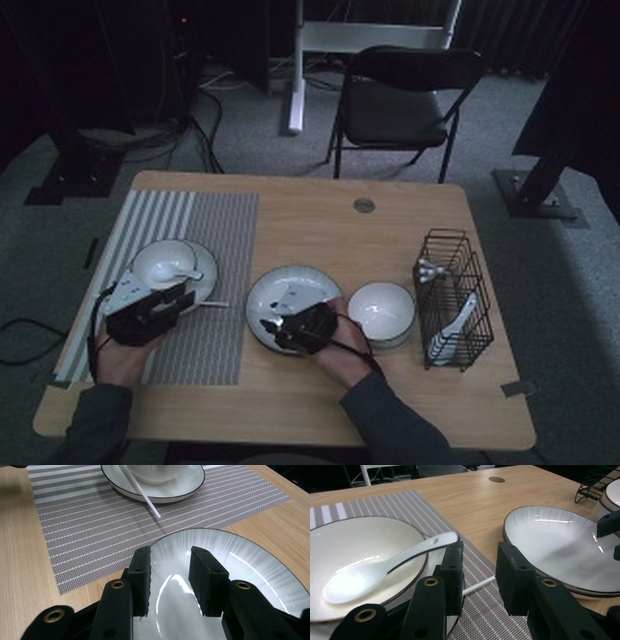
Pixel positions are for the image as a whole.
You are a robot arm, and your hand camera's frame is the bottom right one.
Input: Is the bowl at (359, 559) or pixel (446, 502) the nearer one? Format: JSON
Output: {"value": "bowl at (359, 559)"}
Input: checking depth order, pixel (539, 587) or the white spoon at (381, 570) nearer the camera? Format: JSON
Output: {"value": "pixel (539, 587)"}
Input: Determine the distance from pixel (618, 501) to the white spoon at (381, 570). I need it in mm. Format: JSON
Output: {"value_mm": 343}
